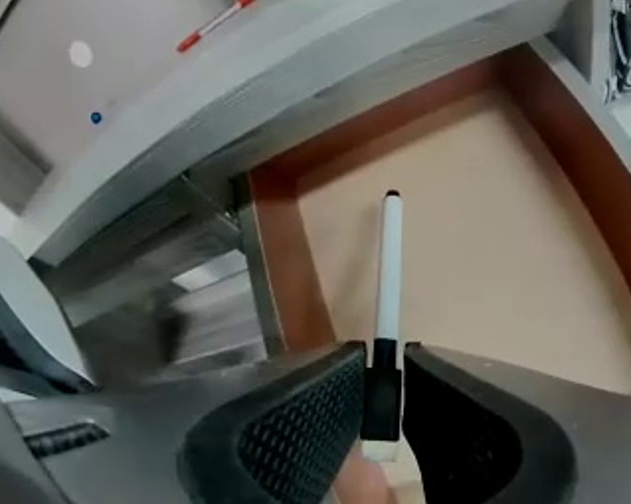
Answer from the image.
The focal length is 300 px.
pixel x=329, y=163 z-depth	19.2 centimetres
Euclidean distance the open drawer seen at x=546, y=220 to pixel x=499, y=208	2.7 centimetres
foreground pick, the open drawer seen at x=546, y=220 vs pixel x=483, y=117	The open drawer seen at x=546, y=220
